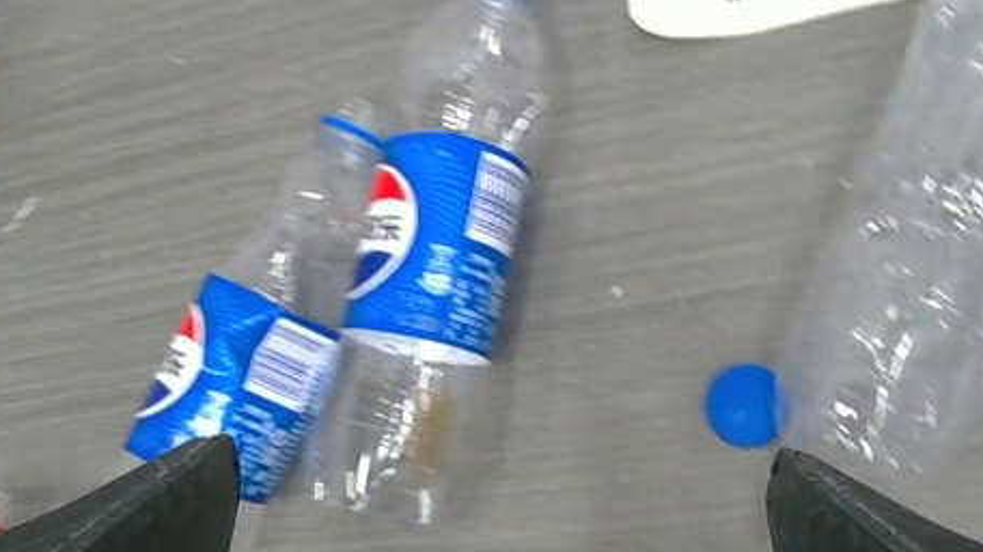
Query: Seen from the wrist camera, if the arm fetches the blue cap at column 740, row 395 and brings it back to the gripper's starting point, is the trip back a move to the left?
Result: yes
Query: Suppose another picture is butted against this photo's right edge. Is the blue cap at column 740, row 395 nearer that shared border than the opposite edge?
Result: yes
